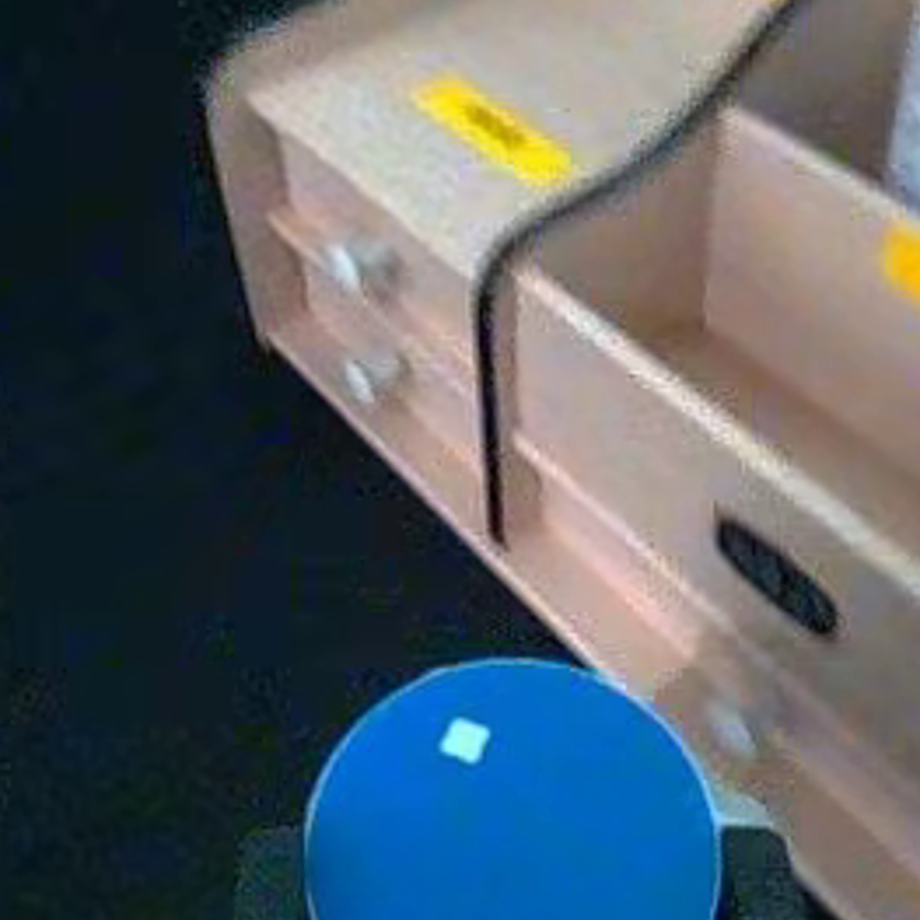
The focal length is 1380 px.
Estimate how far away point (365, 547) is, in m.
0.352
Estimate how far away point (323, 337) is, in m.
0.397
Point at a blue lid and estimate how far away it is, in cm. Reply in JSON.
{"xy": [508, 844], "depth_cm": 15.3}
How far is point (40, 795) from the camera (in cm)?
30.8
